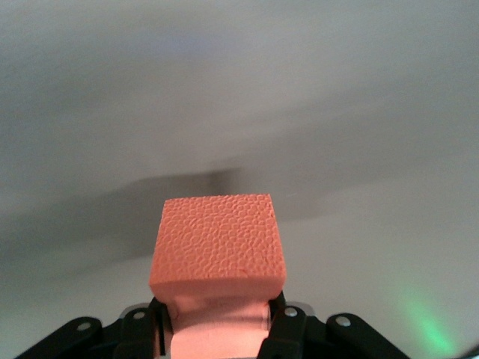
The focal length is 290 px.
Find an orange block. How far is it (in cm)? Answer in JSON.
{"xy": [218, 268], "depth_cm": 12.0}
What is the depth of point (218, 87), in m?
0.190
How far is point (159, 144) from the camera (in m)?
0.208
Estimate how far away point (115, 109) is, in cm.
19.0
